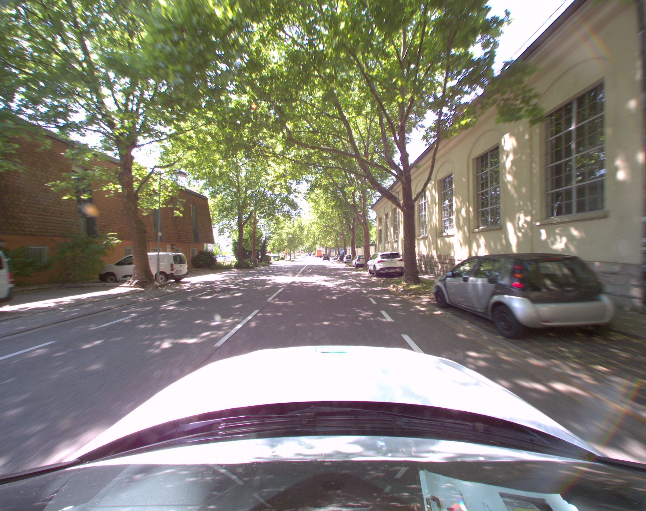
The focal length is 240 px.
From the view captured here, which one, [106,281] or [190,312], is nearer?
[190,312]

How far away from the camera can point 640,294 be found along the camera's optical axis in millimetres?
5159

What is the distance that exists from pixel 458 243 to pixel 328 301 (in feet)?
28.2

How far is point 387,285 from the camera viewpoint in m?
11.9

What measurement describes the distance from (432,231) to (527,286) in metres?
11.6

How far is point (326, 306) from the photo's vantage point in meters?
7.18

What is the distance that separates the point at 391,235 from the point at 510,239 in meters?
16.9

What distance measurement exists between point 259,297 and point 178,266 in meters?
8.51

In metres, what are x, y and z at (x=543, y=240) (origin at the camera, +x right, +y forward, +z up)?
(6.91, 7.74, 0.44)

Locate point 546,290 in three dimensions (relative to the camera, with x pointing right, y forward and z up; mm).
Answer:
(3651, 4036, -606)

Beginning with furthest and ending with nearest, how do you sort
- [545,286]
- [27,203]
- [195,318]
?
[27,203]
[195,318]
[545,286]

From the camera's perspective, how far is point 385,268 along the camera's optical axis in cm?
1559

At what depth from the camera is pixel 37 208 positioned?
11487mm

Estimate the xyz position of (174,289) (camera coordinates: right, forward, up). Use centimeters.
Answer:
(-743, 1177, -170)

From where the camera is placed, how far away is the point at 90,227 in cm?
1440

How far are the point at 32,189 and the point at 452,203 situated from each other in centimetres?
2083

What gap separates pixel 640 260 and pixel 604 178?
84.0 inches

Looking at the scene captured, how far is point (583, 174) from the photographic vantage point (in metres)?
6.83

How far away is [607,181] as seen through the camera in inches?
232

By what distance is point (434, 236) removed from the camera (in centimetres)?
1551

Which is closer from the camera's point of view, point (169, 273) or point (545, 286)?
point (545, 286)

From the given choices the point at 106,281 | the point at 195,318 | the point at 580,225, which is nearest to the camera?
the point at 195,318

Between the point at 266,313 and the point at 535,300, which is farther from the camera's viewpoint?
the point at 266,313
